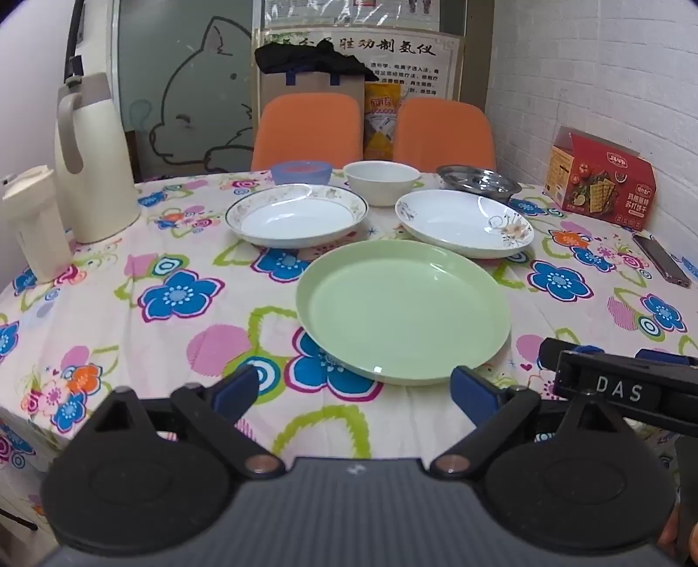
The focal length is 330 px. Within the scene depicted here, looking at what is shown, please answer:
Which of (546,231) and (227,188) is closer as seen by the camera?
(546,231)

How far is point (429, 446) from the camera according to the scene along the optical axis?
17.5 cm

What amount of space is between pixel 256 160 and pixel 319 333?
2.970 ft

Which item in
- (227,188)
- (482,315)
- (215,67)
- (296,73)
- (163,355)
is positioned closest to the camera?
(163,355)

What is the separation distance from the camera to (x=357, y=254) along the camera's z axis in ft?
1.08

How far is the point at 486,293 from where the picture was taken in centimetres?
28.8

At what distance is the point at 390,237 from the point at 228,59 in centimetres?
144.4

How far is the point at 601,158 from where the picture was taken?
1.504 ft

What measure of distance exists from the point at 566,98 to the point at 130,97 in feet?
6.46

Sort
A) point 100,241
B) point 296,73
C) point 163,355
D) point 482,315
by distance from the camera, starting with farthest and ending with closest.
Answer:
point 296,73 → point 100,241 → point 482,315 → point 163,355

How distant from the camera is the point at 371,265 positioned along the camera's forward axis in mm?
328

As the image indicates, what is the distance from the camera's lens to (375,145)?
1285 millimetres

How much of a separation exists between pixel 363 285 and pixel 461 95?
142.0cm

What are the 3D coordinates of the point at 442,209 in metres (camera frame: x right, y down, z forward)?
(0.115, -0.115, 0.439)

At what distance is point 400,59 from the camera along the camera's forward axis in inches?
46.47

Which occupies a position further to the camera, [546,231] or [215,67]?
[215,67]

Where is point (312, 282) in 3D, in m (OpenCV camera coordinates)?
(-0.043, -0.007, 0.287)

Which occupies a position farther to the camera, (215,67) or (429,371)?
(215,67)

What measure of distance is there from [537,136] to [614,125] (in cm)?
39.1

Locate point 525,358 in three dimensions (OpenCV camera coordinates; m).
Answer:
(0.132, 0.055, 0.233)

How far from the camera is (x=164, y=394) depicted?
0.19 meters

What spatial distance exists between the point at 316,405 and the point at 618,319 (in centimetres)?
32.4

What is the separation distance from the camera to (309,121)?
92.9 cm
